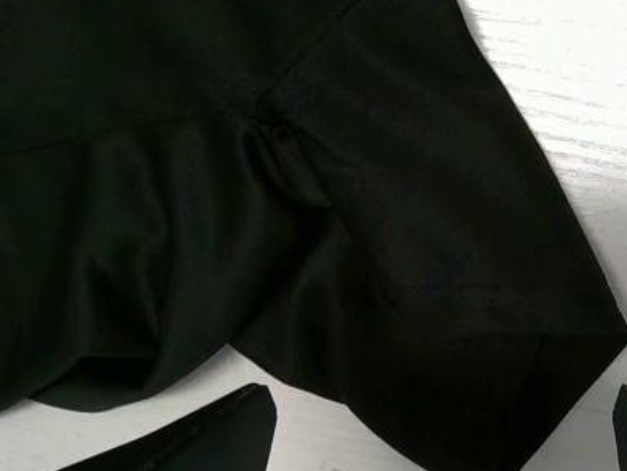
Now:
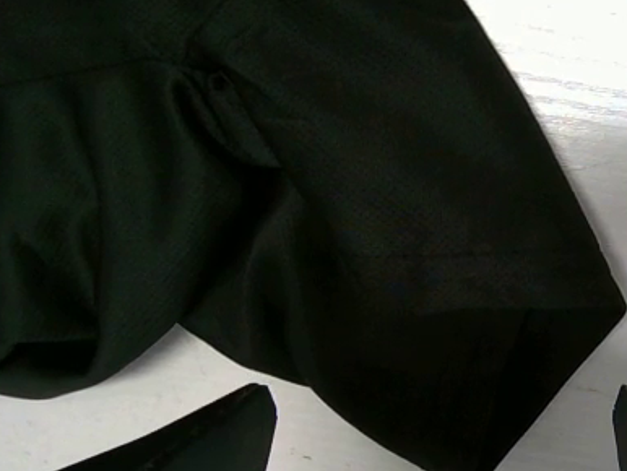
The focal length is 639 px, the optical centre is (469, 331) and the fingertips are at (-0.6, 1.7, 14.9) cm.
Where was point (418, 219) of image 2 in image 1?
[450, 254]
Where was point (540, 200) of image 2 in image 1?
[556, 241]
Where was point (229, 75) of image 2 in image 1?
[292, 129]
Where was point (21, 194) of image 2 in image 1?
[100, 225]
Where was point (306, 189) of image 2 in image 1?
[353, 226]
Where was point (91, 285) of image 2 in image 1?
[153, 306]
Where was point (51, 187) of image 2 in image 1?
[126, 220]
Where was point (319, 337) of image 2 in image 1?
[356, 358]
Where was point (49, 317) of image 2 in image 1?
[112, 335]
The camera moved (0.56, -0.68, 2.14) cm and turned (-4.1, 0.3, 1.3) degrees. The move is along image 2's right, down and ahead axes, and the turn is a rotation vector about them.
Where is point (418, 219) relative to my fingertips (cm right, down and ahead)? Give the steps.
In image 1: (450, 254)
Lens distortion: small
With the camera's turn undone = (450, 254) rotated by (4.1, -0.3, -1.3) degrees = (444, 208)
Shift in x = 444 - 418 = 26 px
Pixels from centre = 444 - 469 = -25 px
Depth = (focal length * move right - pixels from centre * move ahead) / shift = (639 * 0.56 - (-25) * 2.14) / 26 = (357.84 - (-53.5)) / 26 = 411.34 / 26 = 15.8 cm
Right of the camera = (x - centre x) * depth / focal length = (418 - 469) * 15.8 / 639 = -1.3 cm
Down from the camera = (y - centre y) * depth / focal length = (219 - 331) * 15.8 / 639 = -2.8 cm
From the fingertips = (right, down, depth) - fingertips = (-1.3, -2.8, 15.8) - (-0.6, 1.7, 14.9) = (-0.7, -4.5, 0.9) cm
Between the fingers? no
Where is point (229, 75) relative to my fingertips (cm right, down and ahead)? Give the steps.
In image 1: (292, 129)
Lens distortion: small
With the camera's turn undone = (292, 129) rotated by (4.1, -0.3, -1.3) degrees = (279, 81)
Shift in x = 279 - 229 = 50 px
Pixels from centre = 279 - 469 = -190 px
Depth = (focal length * move right - pixels from centre * move ahead) / shift = (639 * 0.56 - (-190) * 2.14) / 50 = (357.84 - (-406.6)) / 50 = 764.44 / 50 = 15.3 cm
Right of the camera = (x - centre x) * depth / focal length = (229 - 469) * 15.3 / 639 = -5.7 cm
Down from the camera = (y - centre y) * depth / focal length = (75 - 331) * 15.3 / 639 = -6.1 cm
From the fingertips = (right, down, depth) - fingertips = (-5.7, -6.1, 15.3) - (-0.6, 1.7, 14.9) = (-5.1, -7.8, 0.4) cm
Between the fingers? no
